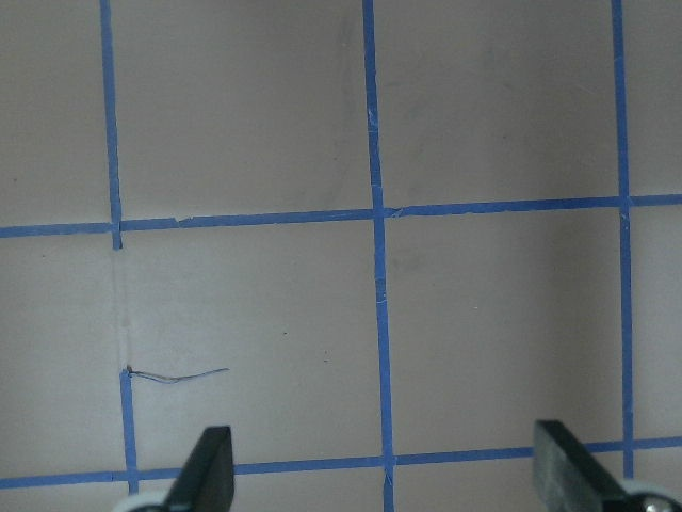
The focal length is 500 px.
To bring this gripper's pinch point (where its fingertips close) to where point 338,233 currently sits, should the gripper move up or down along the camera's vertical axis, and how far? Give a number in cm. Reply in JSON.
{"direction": "up", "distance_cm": 8.1}

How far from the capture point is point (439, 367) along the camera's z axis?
485 mm

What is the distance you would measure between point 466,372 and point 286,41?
36.0cm

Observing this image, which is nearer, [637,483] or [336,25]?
[336,25]

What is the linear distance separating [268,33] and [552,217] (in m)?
0.32

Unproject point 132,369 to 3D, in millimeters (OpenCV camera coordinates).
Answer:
(-203, 108, 478)

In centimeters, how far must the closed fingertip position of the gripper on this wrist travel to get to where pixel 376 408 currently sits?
33.8

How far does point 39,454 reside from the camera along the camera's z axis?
0.48 m

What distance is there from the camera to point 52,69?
0.46m

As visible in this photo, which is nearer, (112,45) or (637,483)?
(112,45)

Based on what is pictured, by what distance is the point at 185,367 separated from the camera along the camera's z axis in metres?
0.48

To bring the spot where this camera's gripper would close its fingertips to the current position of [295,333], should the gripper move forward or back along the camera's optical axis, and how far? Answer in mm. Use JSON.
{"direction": "forward", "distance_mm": 319}

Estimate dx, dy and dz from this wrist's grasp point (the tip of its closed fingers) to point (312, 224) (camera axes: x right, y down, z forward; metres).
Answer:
(-0.040, -0.090, 0.312)

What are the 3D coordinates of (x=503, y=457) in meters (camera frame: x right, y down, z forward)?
(0.161, 0.198, 0.492)

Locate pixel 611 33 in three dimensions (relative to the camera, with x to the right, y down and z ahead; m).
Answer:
(0.255, -0.213, 0.467)

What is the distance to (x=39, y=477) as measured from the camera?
481 mm

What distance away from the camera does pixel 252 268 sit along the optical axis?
0.47 metres

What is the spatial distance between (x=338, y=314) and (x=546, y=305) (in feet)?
0.67

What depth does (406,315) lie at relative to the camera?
1.577ft

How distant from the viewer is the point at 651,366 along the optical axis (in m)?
0.49

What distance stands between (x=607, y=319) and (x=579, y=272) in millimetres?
56

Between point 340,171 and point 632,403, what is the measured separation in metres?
0.37

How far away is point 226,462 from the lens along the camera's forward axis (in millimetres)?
139

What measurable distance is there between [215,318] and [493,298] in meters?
0.27
